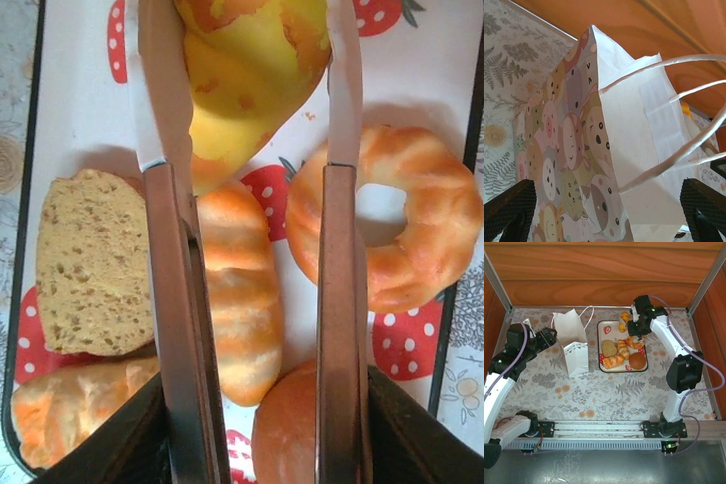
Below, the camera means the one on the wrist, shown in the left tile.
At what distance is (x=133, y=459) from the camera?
0.064m

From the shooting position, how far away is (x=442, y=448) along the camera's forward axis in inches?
2.25

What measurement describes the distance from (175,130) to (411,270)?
0.163m

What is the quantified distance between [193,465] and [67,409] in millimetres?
185

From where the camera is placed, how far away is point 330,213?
86mm

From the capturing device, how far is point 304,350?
25.6 cm

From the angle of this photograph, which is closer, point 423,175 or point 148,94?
point 148,94

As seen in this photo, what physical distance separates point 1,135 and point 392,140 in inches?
9.79

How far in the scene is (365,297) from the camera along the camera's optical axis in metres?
0.082

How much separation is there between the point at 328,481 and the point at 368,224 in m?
0.194

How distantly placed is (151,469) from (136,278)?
17.9 cm

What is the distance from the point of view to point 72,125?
27.1 cm

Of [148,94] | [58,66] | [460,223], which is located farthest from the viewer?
[58,66]

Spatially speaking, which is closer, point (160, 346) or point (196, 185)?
point (160, 346)

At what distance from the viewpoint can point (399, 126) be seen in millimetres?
223

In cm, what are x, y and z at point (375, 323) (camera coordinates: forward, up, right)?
(25.0, -5.0, 8.2)

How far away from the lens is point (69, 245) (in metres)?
0.249

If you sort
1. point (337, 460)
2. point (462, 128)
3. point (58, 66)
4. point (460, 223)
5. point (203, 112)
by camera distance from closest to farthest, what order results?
point (337, 460) < point (203, 112) < point (460, 223) < point (462, 128) < point (58, 66)

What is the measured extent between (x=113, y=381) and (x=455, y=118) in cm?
24.6

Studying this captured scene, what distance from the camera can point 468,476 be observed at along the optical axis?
0.167 feet

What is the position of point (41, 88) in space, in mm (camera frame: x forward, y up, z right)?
(274, 99, -130)

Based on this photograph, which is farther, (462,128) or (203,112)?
(462,128)

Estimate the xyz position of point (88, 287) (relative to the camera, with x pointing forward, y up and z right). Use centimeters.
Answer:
(24.9, -2.7, -9.0)
